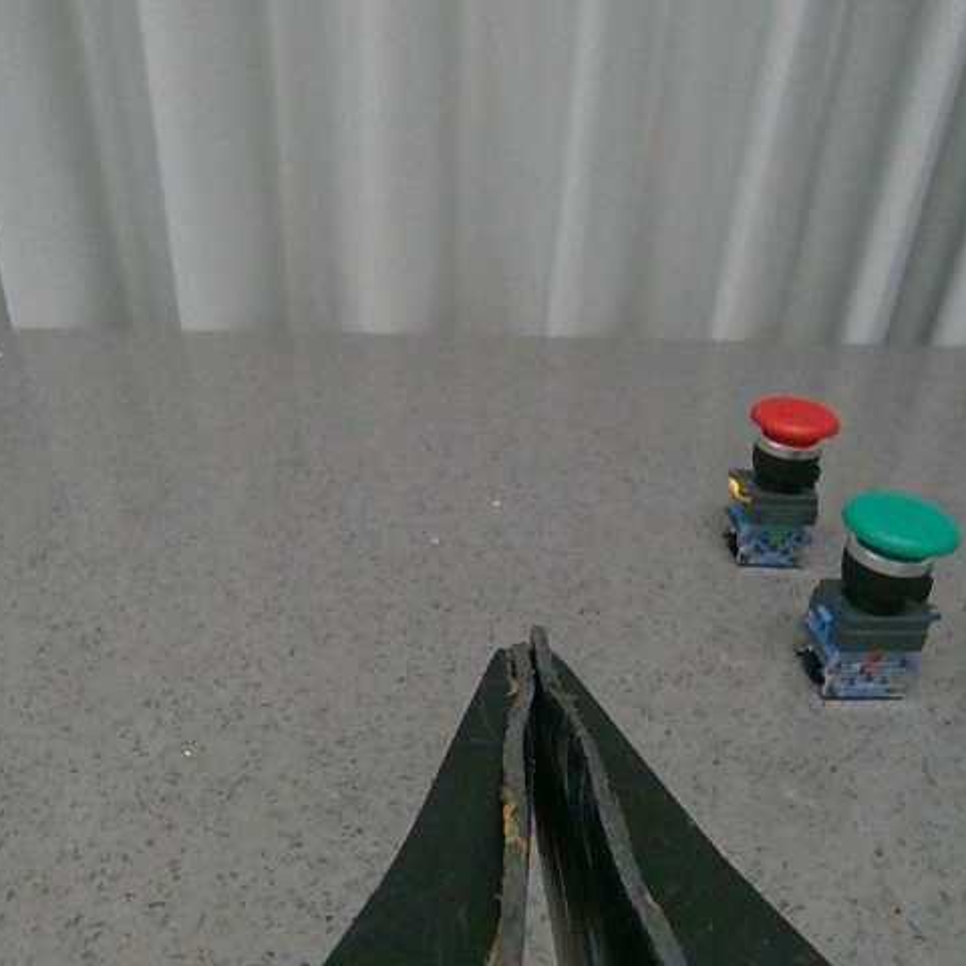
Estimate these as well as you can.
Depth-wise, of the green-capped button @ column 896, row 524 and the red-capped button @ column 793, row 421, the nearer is the green-capped button.
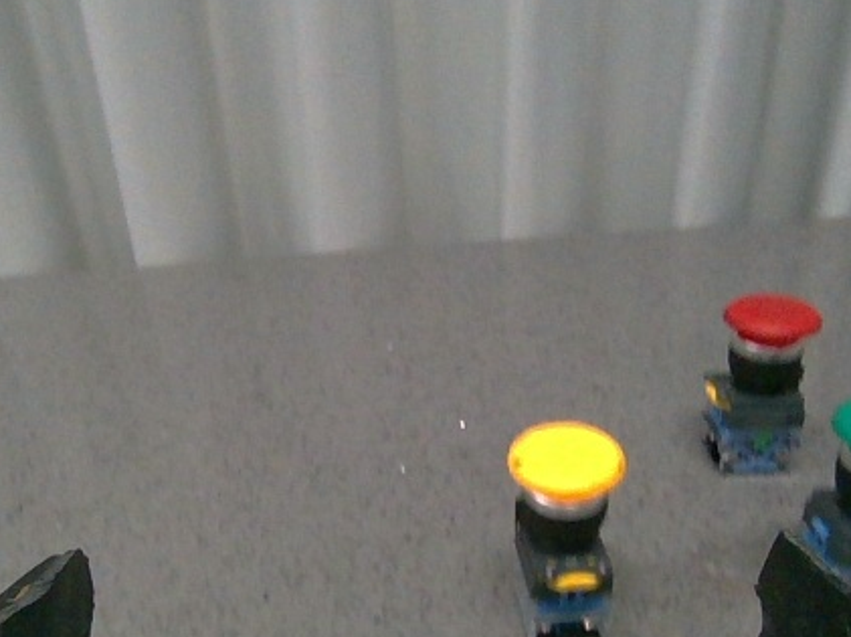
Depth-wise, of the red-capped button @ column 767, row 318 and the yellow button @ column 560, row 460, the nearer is the yellow button.
